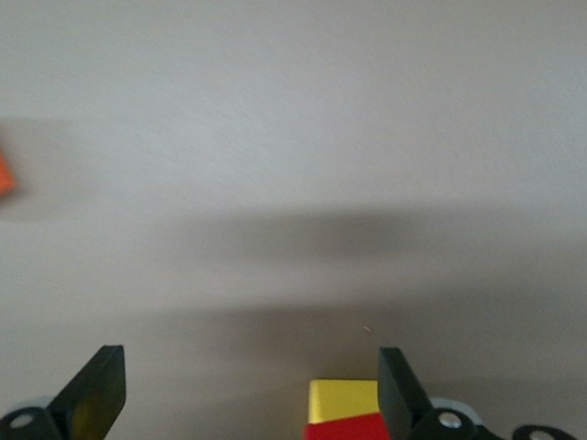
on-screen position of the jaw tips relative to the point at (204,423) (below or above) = above
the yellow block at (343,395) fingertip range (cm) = 12
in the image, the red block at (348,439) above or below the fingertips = below
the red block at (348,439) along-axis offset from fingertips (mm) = 44
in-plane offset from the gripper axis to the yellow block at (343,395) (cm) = 5 to the right, 7 down
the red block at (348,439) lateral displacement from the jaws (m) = 0.04 to the right
